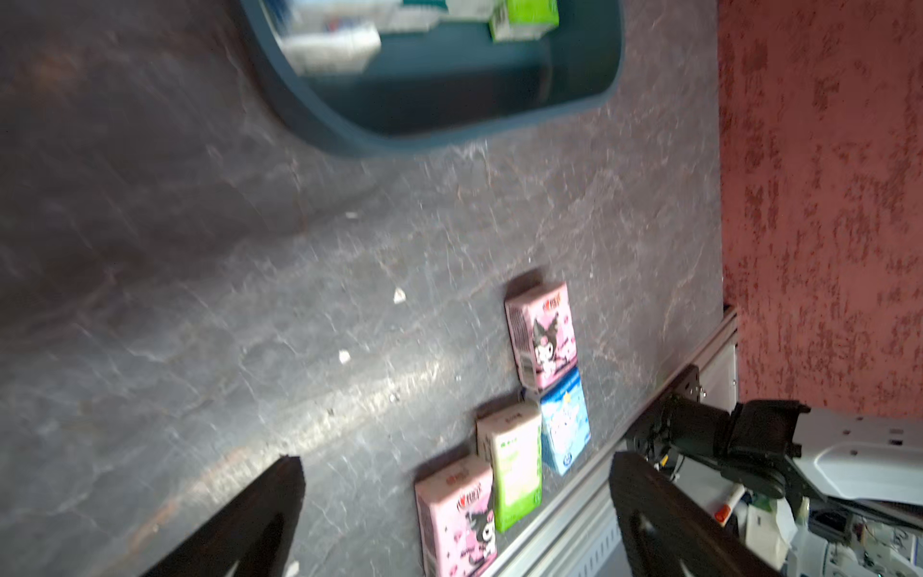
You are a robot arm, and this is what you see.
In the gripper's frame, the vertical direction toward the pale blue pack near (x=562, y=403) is down.
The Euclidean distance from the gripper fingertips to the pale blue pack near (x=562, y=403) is 0.208 meters.
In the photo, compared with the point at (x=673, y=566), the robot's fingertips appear higher.
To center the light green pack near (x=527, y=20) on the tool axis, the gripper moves 0.048 meters right and 0.141 meters up.
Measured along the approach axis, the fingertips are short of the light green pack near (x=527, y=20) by 0.217 meters.
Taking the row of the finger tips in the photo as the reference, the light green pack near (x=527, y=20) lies above it.
